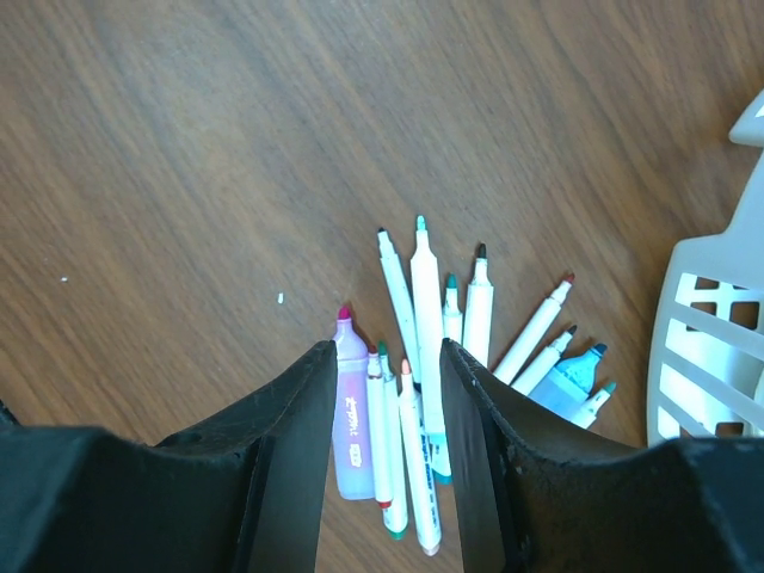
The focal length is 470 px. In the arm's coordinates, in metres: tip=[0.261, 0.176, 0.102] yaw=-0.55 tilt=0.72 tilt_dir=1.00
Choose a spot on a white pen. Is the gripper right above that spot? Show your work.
White pen: pixel (388, 257)
Spot straight below the gripper: (385, 301)
Gap right in the picture ≈ 0.002 m
Gap up in the picture ≈ 0.024 m
Picture right, in the arm's axes = (cos(yaw), sin(yaw)) = (cos(-0.55), sin(-0.55)) = (0.853, -0.523)
Picture up, in the arm's axes = (-sin(yaw), cos(yaw)) = (0.523, 0.853)
Move = gap right · picture right + gap up · picture up = 0.002 · (0.853, -0.523) + 0.024 · (0.523, 0.853) = (0.014, 0.019) m
Goal = tip + move = (0.261, 0.176) + (0.014, 0.019) = (0.275, 0.195) m
Length of the move = √(0.014² + 0.019²) = 0.024 m
Lined up (within 0.02 m)? 0.024 ≥ 0.02, so no
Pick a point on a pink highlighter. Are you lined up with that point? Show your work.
Pink highlighter: pixel (351, 442)
Spot straight below the gripper: (385, 301)
Gap right in the picture ≈ -0.018 m
Gap up in the picture ≈ -0.071 m
Picture right, in the arm's axes = (cos(yaw), sin(yaw)) = (cos(-0.55), sin(-0.55)) = (0.853, -0.523)
Picture up, in the arm's axes = (-sin(yaw), cos(yaw)) = (0.523, 0.853)
Move = gap right · picture right + gap up · picture up = -0.018 · (0.853, -0.523) + (-0.071) · (0.523, 0.853) = (-0.052, -0.051) m
Goal = tip + move = (0.261, 0.176) + (-0.052, -0.051) = (0.209, 0.125) m
Length of the move = √((-0.052)² + (-0.051)²) = 0.073 m
Lined up (within 0.02 m)? 0.073 ≥ 0.02, so no
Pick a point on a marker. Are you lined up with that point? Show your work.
Marker: pixel (534, 331)
Spot straight below the gripper: (385, 301)
Gap right in the picture ≈ 0.075 m
Gap up in the picture ≈ -0.014 m
Picture right, in the arm's axes = (cos(yaw), sin(yaw)) = (cos(-0.55), sin(-0.55)) = (0.853, -0.523)
Picture up, in the arm's axes = (-sin(yaw), cos(yaw)) = (0.523, 0.853)
Move = gap right · picture right + gap up · picture up = 0.075 · (0.853, -0.523) + (-0.014) · (0.523, 0.853) = (0.057, -0.051) m
Goal = tip + move = (0.261, 0.176) + (0.057, -0.051) = (0.318, 0.125) m
Length of the move = √(0.057² + (-0.051)²) = 0.076 m
Lined up (within 0.02 m)? 0.076 ≥ 0.02, so no
